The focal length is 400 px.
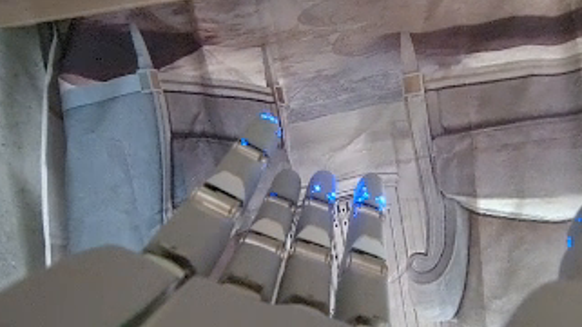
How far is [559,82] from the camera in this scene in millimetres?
471

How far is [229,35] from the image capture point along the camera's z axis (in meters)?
0.557

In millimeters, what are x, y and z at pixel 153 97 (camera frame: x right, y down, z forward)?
(-177, -77, 571)

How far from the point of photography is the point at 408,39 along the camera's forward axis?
1.624 feet

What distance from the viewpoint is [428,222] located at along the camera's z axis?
534 millimetres

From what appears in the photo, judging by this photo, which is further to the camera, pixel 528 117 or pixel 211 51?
pixel 211 51

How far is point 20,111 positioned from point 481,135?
1.965 ft

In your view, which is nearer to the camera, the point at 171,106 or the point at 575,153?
the point at 575,153

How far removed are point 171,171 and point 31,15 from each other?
22.2 cm

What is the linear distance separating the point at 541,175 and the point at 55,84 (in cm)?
61.1

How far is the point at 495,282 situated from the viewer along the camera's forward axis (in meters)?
0.483

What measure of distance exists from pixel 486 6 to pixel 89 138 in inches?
20.22

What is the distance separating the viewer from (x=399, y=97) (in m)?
0.506

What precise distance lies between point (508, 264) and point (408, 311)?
0.535 ft

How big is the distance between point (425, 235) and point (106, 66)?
18.30 inches

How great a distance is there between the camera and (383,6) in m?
0.511

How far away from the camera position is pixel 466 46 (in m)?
0.481

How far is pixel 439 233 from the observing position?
526 millimetres

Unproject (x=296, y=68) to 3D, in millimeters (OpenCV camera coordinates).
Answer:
(11, -114, 552)

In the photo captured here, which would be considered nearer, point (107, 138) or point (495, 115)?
point (495, 115)

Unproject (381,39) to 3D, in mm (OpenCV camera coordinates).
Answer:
(115, -141, 507)
